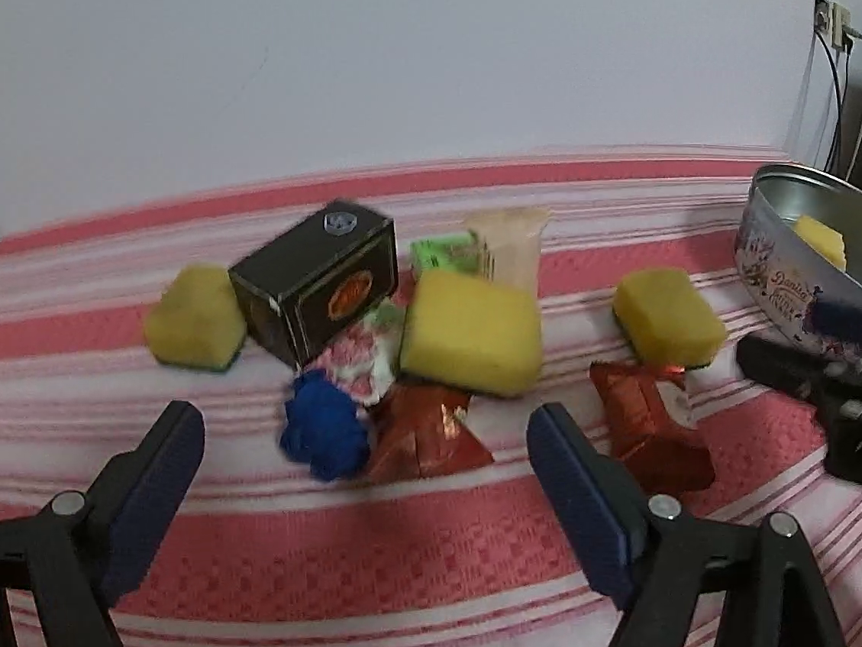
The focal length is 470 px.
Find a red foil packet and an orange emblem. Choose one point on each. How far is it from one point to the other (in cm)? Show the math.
Red foil packet: at (428, 437), depth ≈ 18.8 cm
Orange emblem: at (350, 296), depth ≈ 25.2 cm
Gap across the image ≈ 6.6 cm
Depth gap = 25.2 - 18.8 = 6.4 cm
Distance = √(gap across the image² + depth gap²) = √(6.6² + 6.4²) = 9.2 cm
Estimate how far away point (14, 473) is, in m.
0.199
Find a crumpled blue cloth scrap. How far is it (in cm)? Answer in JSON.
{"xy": [325, 429], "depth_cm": 19.5}
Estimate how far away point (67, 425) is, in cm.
23.1
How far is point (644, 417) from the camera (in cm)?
17.4
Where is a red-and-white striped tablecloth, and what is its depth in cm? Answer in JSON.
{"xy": [359, 564], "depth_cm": 16.7}
